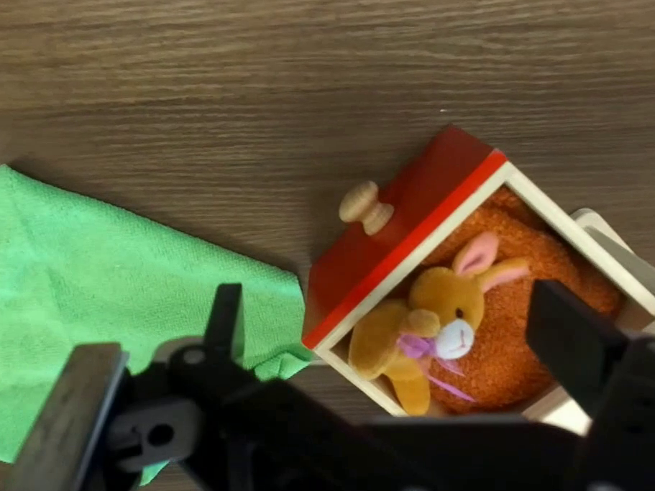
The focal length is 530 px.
Say how much deeper the spot at 155,126 sits than the spot at 349,366. 5.6 centimeters
Say how much deeper the spot at 333,327 sits than the spot at 155,444. 13.4 centimeters
Say how much deeper the spot at 382,198 sits than the spot at 439,298. 6.3 centimeters
Depth reading at the spot at 413,260? 22.8 centimeters
